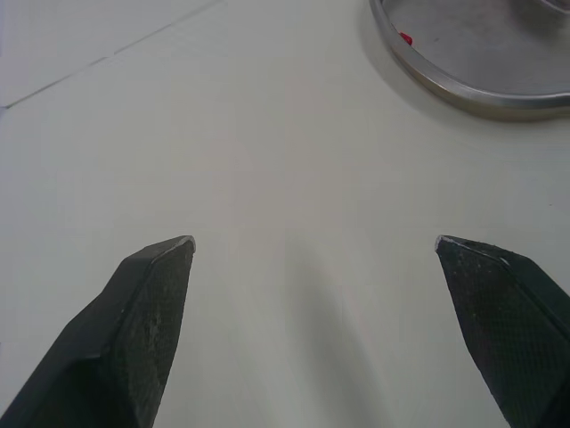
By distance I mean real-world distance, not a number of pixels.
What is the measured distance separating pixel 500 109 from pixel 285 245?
0.13 meters

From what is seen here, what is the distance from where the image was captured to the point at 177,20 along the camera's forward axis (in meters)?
0.33

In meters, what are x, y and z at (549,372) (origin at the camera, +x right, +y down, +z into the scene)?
(0.044, 0.027, 0.059)

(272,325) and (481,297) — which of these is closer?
(481,297)

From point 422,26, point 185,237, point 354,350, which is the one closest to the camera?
point 185,237

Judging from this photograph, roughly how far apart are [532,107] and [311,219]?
0.13m

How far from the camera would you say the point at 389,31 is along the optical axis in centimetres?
21.9

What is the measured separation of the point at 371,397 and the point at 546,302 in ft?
0.36

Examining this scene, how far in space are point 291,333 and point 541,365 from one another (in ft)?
0.41

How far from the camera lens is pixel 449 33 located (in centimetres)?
23.4

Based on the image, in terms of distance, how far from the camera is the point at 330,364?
16.2cm

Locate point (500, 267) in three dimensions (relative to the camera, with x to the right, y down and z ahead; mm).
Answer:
(43, 11, 72)

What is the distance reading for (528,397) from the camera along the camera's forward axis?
0.06m

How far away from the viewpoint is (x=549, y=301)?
0.203ft

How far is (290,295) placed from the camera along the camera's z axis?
18.1 centimetres

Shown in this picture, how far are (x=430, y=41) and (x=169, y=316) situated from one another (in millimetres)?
241

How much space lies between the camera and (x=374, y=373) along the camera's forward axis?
154 mm

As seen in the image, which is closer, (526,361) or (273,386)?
(526,361)

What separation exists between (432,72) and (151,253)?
18.4cm

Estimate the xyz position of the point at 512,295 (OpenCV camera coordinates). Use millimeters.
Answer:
(44, 16, 68)

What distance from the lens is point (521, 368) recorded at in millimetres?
66

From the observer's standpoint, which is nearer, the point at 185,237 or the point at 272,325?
the point at 185,237

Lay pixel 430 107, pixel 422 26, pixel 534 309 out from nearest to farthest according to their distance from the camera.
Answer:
pixel 534 309 → pixel 430 107 → pixel 422 26
